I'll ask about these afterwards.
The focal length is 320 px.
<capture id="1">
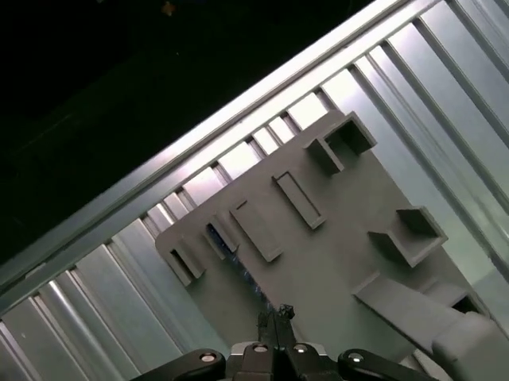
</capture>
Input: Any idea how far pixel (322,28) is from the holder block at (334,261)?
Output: Somewhere around 42.9 in.
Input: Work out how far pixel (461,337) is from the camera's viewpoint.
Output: Around 5.7 in.
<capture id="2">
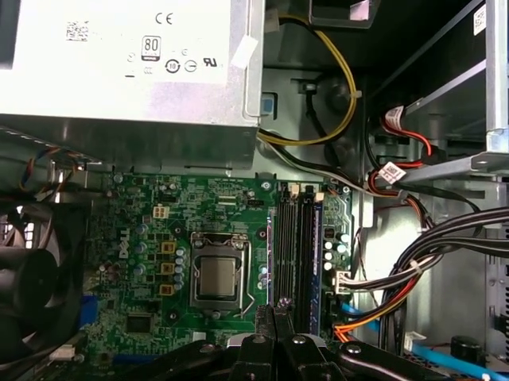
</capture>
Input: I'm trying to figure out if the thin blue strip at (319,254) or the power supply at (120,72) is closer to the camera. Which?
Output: The power supply is nearer.
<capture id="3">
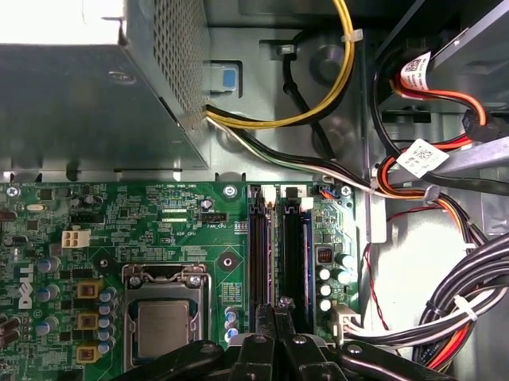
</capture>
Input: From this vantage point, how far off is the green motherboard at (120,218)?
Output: I'd estimate 7.6 in.
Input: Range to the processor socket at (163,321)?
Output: 7.2 in from the camera.
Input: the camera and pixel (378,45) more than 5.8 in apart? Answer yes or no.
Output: Yes.
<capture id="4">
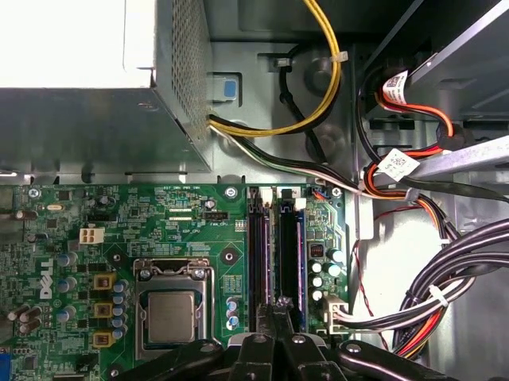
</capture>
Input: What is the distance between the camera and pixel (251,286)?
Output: The camera is 8.2 in from pixel (251,286).
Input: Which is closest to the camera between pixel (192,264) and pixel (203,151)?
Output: Pixel (203,151) is nearer.
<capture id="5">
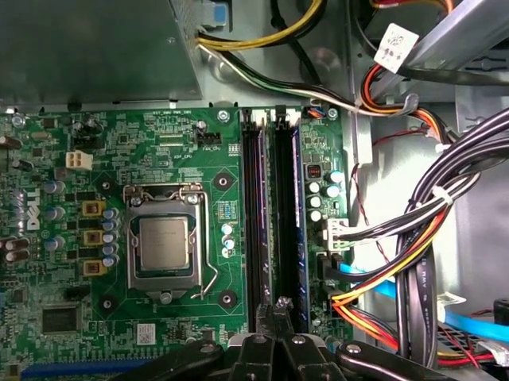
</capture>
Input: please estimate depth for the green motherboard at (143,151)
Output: It's about 8.0 in away.
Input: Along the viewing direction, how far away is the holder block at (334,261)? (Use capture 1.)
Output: Depth: 11.0 in.
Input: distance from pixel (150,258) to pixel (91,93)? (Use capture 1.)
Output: roughly 39.8 in
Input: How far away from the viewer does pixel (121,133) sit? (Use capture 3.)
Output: Somewhere near 4.6 in.
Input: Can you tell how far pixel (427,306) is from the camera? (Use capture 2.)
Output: Depth: 11.8 in.
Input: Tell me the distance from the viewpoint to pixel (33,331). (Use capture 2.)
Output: It's 7.2 in away.
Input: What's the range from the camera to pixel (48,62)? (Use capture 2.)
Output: About 5.6 in.
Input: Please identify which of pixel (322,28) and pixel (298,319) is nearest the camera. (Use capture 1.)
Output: Pixel (298,319) is in front.
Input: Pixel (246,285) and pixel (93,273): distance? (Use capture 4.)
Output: 4.0 in
